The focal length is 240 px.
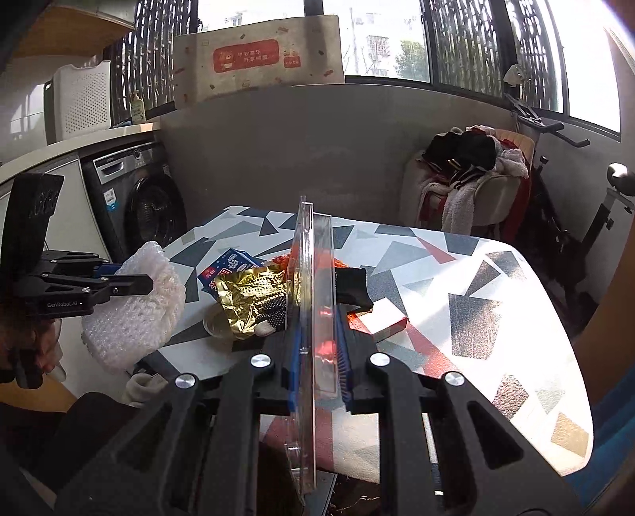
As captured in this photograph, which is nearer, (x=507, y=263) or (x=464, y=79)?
(x=507, y=263)

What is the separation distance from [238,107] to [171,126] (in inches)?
15.88

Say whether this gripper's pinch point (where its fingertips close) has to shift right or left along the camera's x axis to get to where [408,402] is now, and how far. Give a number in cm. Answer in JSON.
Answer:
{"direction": "right", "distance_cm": 2.5}

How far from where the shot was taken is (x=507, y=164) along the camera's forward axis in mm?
740

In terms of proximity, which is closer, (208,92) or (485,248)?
(485,248)

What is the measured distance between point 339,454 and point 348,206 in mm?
1300

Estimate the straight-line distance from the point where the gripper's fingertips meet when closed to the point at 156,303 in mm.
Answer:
156

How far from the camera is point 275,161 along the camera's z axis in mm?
1225

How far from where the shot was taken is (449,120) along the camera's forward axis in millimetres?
1115

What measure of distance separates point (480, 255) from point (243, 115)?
120.5cm

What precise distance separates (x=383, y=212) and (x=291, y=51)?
111.1 centimetres

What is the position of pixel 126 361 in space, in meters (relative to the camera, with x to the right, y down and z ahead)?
(-0.168, 0.094, 0.150)

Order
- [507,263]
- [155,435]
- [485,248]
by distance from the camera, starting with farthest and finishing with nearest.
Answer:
[485,248] → [507,263] → [155,435]

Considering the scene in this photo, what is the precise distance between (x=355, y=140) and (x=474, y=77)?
108.5 centimetres

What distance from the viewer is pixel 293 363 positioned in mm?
78

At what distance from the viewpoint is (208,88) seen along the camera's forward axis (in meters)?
1.036

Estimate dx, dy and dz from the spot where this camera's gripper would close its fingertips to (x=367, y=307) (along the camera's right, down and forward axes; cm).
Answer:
(7.0, 3.9, 21.0)

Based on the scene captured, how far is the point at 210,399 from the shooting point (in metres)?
0.063

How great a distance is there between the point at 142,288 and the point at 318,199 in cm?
124.1

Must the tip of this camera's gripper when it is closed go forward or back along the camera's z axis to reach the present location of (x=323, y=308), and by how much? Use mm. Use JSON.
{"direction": "back", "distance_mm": 19}

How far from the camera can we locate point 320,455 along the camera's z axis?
0.625 ft

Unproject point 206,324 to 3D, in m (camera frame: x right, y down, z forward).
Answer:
(-0.175, 0.110, 0.345)

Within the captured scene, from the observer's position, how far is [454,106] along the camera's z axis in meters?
1.072

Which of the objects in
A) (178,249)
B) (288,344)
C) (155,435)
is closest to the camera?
(155,435)

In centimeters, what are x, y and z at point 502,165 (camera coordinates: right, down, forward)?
(76.7, -37.1, 75.0)

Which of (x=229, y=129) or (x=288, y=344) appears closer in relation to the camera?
(x=288, y=344)

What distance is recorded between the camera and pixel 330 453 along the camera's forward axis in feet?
0.625
